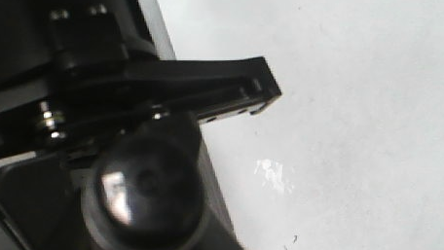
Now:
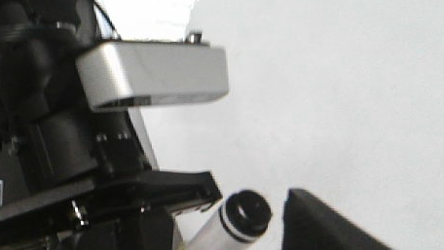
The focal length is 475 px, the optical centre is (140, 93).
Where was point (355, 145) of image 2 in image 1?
[432, 35]
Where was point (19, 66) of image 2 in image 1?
moved
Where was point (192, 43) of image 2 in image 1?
moved
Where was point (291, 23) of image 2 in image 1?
out of view
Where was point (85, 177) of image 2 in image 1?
moved
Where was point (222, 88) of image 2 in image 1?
moved
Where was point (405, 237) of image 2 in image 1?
out of view
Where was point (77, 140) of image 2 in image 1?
moved
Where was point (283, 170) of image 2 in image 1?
[334, 68]
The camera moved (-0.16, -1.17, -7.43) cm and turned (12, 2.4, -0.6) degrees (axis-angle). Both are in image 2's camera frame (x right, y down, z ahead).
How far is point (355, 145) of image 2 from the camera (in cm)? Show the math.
Same point in image 1: (432, 35)
Lens distortion: small
Without the rotation = (432, 35) rotated by (-12, -2.4, 0.6) degrees = (405, 138)
Parallax in x = 405 - 355 = 50 px
Pixels from centre = 405 - 140 = 265 px
Depth = (focal length · move right - pixels from centre · move ahead) / parallax = (475 · (-0.16) - 265 · (-7.43)) / 50 = (-76 - (-1968.95)) / 50 = 1892.95 / 50 = 37.9 cm
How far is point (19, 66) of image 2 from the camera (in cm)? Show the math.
Same point in image 1: it moved, so can't triangulate
Estimated depth ≈ 25.2 cm
